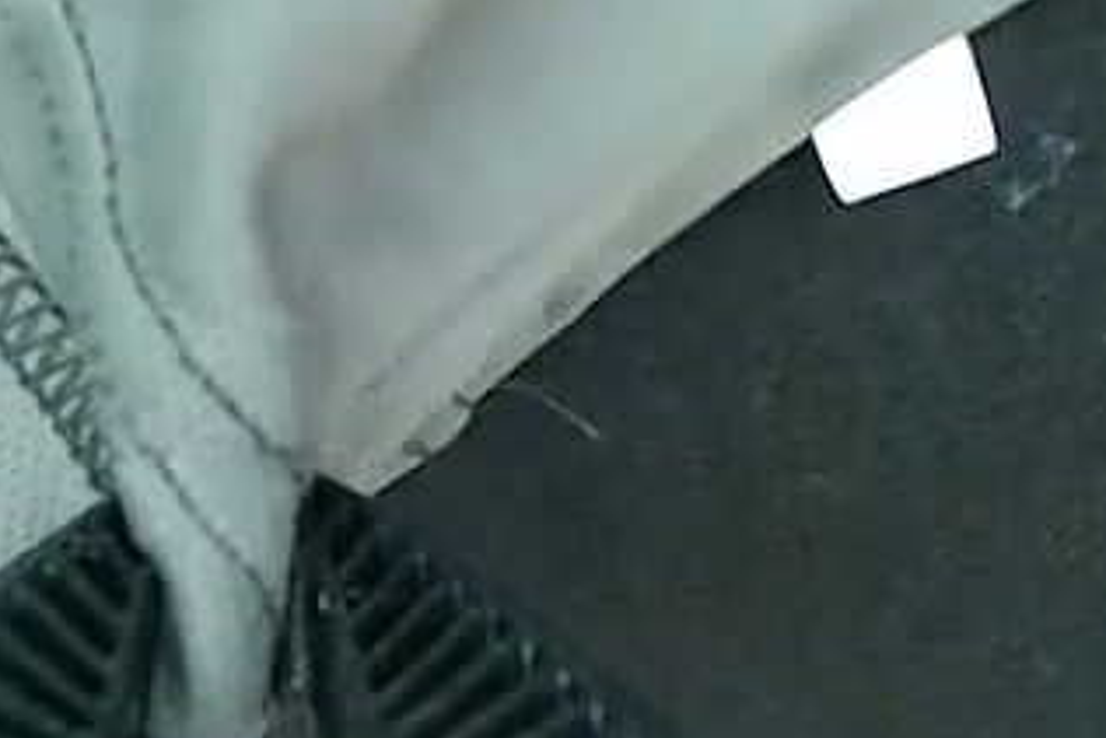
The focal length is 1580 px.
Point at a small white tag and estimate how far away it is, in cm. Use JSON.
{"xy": [908, 120], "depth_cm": 15.1}
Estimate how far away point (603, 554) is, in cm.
18.7
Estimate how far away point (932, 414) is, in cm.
17.6
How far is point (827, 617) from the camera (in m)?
0.20
